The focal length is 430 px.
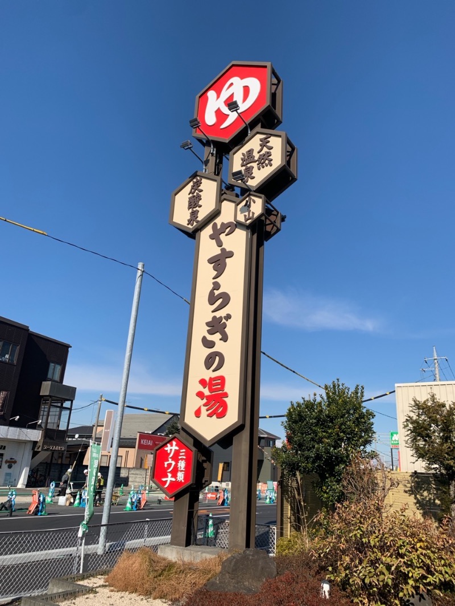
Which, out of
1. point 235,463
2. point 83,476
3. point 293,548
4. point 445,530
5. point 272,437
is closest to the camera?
point 445,530

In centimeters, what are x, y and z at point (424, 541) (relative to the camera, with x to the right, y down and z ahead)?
(300, 364, 661)

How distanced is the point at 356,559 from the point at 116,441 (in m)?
9.12

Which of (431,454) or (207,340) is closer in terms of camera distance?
(207,340)

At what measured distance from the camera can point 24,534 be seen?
15.3 meters

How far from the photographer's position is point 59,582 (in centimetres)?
839

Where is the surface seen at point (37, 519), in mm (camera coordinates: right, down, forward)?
(-8977, 10238, 20469)

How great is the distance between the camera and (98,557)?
38.8ft

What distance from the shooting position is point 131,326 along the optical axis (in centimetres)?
1475

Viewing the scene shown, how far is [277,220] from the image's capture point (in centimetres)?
1280

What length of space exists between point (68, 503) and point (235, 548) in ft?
73.9

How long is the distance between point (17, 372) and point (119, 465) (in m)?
18.4

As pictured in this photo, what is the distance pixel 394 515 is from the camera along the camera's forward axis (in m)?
7.38

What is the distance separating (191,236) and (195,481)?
23.4ft

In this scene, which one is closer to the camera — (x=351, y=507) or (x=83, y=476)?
(x=351, y=507)

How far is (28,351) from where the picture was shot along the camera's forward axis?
38094 mm

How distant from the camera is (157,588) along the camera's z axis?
8.32 meters

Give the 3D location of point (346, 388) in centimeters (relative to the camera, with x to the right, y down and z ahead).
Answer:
(414, 298, 1509)

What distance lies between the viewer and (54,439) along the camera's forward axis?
37062 millimetres

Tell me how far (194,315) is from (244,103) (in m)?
7.18

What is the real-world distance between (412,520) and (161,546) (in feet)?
20.1

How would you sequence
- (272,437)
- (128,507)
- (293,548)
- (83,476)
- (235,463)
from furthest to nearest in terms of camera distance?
(272,437) → (83,476) → (128,507) → (293,548) → (235,463)

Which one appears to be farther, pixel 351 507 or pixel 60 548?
pixel 60 548
